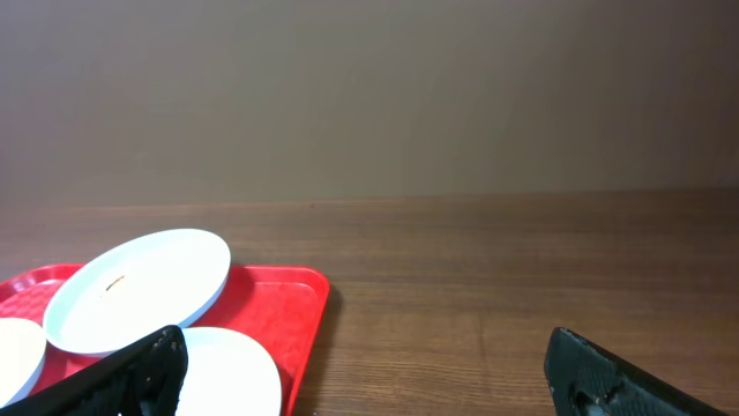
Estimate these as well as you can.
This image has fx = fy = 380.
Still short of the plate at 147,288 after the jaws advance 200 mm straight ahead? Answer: Yep.
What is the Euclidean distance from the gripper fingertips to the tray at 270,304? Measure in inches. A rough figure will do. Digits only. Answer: 13
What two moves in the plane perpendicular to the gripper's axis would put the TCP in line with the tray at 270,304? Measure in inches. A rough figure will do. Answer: left 4 / down 7
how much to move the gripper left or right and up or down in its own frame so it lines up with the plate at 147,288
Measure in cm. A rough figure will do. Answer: left 25 / down 19
